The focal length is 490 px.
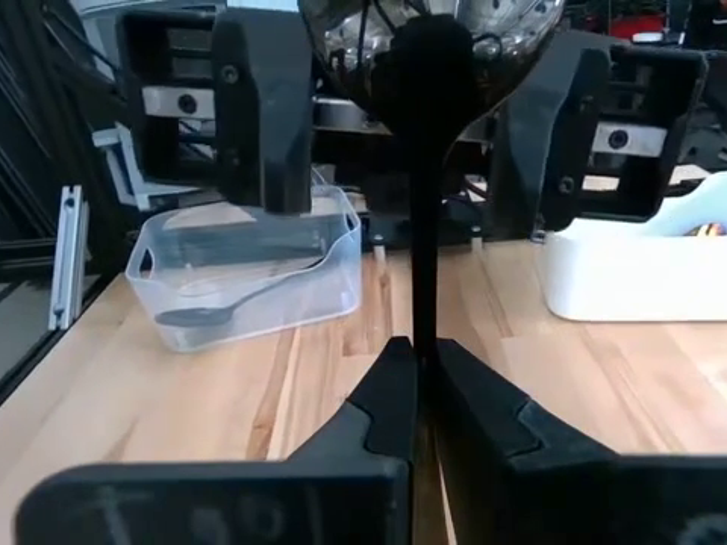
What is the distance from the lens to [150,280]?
0.405 metres

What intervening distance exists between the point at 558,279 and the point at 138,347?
37.1cm

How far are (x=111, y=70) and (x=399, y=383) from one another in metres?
0.537

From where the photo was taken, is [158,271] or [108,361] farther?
[158,271]

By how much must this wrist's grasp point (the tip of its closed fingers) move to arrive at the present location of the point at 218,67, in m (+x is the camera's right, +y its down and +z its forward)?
(-0.058, -0.080, 0.039)

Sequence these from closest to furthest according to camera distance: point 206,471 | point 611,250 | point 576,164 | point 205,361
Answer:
point 206,471, point 576,164, point 611,250, point 205,361

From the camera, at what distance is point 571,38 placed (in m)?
0.138

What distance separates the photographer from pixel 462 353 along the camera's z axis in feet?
0.312

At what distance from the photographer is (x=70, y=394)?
0.401 m

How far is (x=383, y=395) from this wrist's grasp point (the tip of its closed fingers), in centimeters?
3.4

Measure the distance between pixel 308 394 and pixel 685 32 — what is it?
2.158 meters

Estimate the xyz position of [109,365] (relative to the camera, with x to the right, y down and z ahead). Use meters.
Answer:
(-0.218, 0.080, 0.429)

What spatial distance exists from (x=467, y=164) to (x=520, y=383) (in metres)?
0.235

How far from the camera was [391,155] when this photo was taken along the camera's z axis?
0.176 meters

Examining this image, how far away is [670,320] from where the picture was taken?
392mm

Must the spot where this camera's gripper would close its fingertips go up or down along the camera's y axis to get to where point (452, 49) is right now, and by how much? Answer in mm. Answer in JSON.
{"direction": "up", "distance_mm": 55}

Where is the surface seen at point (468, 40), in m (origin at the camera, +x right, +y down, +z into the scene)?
(0.017, -0.038, 0.078)

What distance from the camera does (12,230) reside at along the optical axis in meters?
2.473

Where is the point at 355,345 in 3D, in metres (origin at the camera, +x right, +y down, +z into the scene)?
(-0.006, 0.062, 0.416)

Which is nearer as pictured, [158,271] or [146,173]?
[146,173]

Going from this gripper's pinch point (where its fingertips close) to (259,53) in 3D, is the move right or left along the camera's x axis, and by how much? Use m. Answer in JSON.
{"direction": "left", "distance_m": 0.044}

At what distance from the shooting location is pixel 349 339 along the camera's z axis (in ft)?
1.396

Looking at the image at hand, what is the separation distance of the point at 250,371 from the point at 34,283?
34.8cm

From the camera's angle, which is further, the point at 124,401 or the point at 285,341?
the point at 285,341

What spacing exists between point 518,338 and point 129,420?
308 mm

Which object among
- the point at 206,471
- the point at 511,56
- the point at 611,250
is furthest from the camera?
the point at 611,250

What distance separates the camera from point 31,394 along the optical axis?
406 mm
